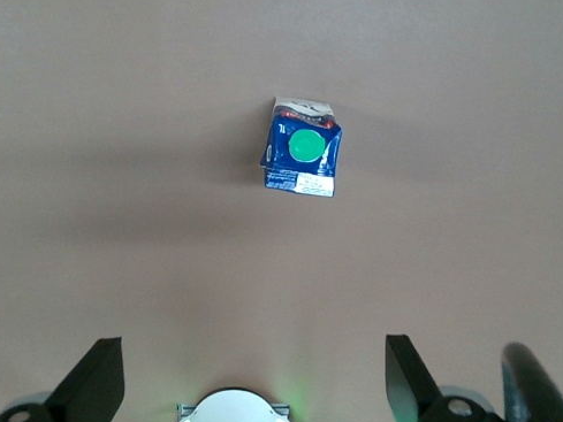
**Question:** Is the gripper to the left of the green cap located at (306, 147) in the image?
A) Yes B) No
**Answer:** A

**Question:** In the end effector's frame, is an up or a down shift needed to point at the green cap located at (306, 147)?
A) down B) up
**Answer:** B

